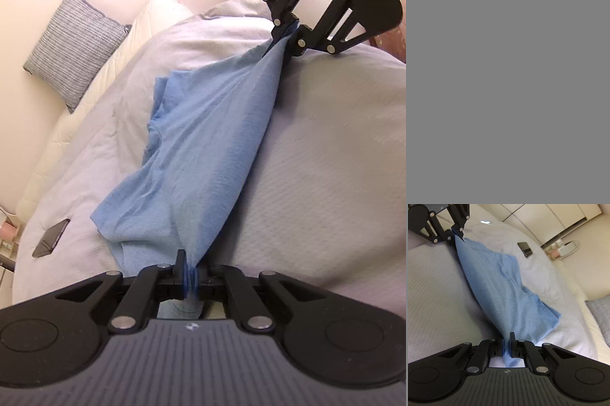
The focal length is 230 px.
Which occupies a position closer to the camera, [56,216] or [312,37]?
[312,37]

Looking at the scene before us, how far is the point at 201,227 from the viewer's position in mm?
137

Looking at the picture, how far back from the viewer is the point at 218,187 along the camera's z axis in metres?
0.144

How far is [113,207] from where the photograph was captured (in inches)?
11.22

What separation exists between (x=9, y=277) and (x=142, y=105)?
1.495 metres

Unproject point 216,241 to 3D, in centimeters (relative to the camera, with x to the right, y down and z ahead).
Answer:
(0.9, 2.6, 15.3)

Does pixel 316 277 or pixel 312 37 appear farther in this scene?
pixel 312 37

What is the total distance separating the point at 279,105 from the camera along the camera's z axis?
17.2 centimetres

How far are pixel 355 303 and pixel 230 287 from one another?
0.156 ft

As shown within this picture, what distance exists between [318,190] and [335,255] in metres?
0.037

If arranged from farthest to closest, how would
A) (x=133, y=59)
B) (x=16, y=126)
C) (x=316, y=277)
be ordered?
(x=16, y=126), (x=133, y=59), (x=316, y=277)

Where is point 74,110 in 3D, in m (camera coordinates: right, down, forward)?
(-0.480, -0.355, 0.739)

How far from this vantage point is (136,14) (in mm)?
677

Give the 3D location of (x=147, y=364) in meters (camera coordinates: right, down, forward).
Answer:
(-0.013, 0.038, 0.045)

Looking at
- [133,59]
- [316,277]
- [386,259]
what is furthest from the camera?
[133,59]

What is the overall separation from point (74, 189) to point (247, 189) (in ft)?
1.373

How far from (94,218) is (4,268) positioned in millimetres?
1471

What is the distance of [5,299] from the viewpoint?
98.7 cm

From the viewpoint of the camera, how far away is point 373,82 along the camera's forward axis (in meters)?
0.112

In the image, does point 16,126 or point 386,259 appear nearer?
point 386,259

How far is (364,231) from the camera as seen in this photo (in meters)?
0.089

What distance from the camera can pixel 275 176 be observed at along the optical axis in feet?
0.468

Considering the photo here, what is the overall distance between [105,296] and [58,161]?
2.868 ft
